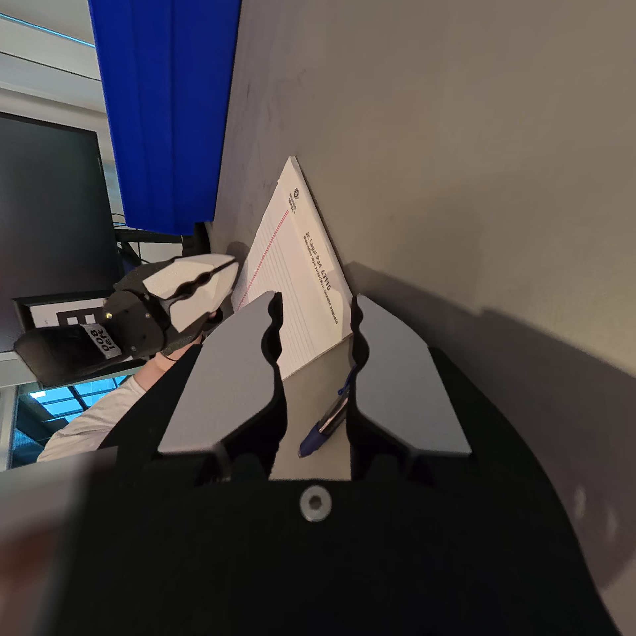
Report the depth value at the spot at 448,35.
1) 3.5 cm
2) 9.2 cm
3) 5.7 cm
2
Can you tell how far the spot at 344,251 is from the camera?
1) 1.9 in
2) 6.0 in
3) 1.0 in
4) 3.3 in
2
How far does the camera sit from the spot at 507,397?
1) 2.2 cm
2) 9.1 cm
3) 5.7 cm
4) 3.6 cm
2
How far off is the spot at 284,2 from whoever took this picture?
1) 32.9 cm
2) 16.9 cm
2
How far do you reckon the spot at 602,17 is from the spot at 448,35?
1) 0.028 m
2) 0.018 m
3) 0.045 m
3
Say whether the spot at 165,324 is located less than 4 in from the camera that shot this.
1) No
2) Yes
1
